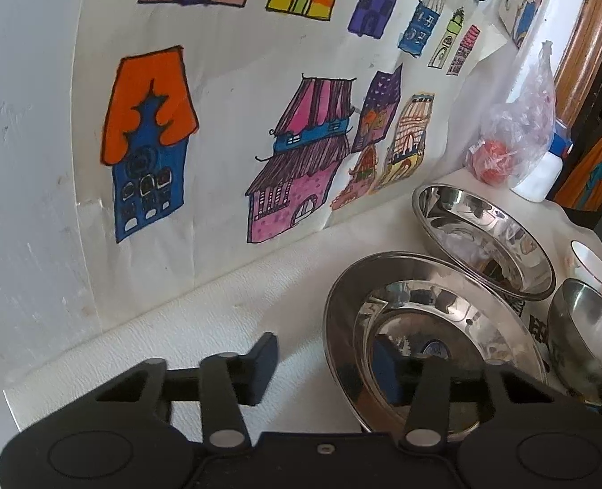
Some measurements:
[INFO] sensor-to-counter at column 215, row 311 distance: 7.2 in
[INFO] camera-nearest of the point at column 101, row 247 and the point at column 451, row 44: The point at column 101, row 247
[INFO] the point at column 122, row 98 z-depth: 3.9 in
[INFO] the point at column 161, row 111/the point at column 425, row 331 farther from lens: The point at column 425, row 331
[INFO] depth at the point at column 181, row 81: 4.5 in
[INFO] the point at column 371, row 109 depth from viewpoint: 8.6 in
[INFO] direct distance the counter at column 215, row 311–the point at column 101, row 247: 3.0 in
